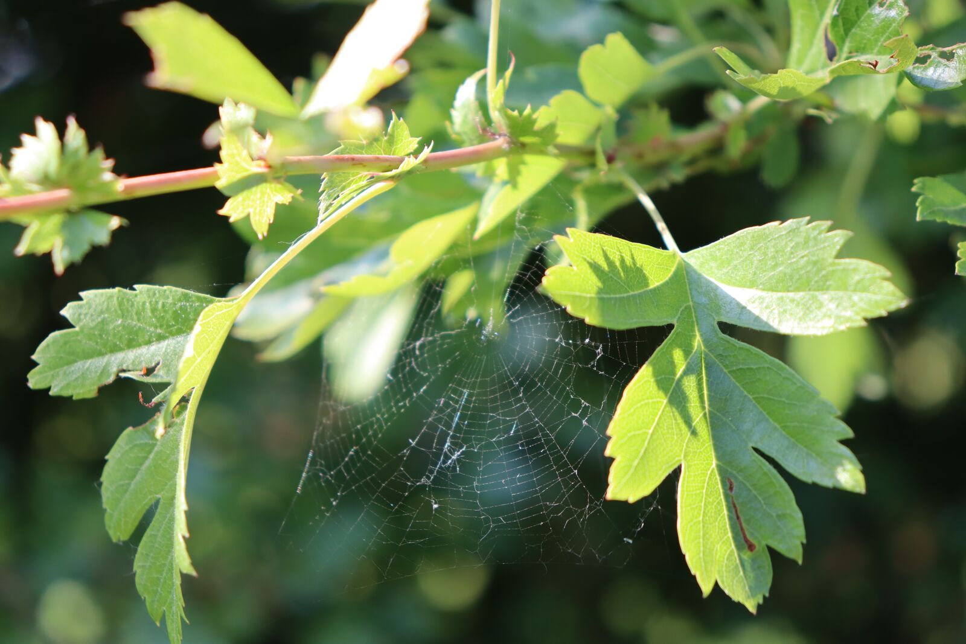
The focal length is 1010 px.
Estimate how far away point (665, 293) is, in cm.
13.1
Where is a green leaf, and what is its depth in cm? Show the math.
Pixel: (727, 381)
Edges: (712, 245), (753, 610)
Apparent size = sqrt((753 - 712)^2 + (610 - 245)^2) = 367 px
Real size: about 4.6 cm
Distance from the camera = focal length * real size / apparent size = 1010 * 4.6 / 367 = 12.7 cm
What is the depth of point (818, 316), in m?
0.118
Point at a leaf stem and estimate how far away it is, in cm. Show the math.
Pixel: (312, 236)
Edges: (239, 299), (393, 180)
Apparent size = sqrt((393 - 239)^2 + (299 - 180)^2) = 195 px
Real size: about 2.4 cm
Distance from the camera = focal length * real size / apparent size = 1010 * 2.4 / 195 = 12.4 cm
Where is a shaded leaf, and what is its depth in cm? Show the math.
Pixel: (117, 339)
Edges: (28, 376), (215, 299)
Apparent size = sqrt((215 - 28)^2 + (376 - 299)^2) = 202 px
Real size: about 2.7 cm
Distance from the camera = focal length * real size / apparent size = 1010 * 2.7 / 202 = 13.5 cm
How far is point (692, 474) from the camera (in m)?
0.126
